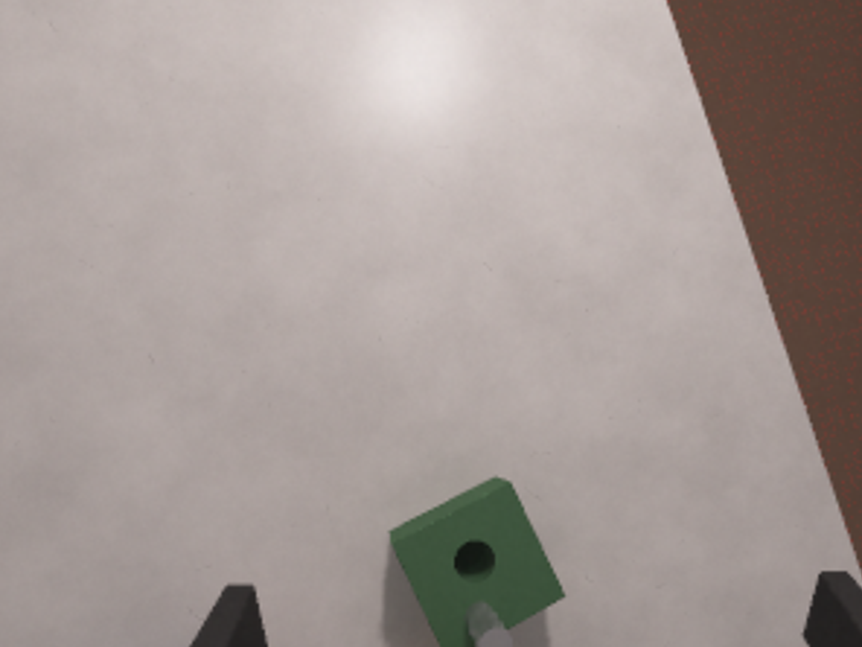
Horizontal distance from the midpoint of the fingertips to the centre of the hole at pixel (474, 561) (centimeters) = 4.2
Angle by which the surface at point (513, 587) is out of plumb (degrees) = 90
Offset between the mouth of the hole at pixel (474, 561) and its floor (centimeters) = 4.0
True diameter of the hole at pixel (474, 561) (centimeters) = 2.3
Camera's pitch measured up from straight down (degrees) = 11
